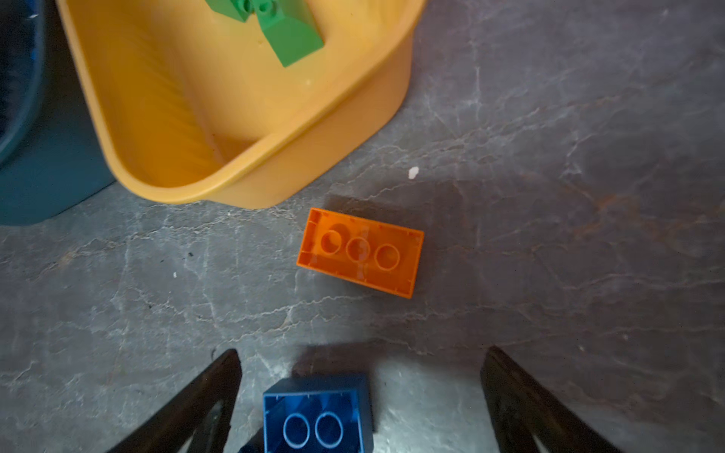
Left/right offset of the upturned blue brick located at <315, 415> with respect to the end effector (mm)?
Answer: Left: 19 mm
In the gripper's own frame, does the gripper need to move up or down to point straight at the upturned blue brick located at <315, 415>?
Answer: Down
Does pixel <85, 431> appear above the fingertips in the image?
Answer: No
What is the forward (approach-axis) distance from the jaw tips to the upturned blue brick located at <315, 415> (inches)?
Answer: 0.3 in
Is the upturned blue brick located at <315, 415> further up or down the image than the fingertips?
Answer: Down
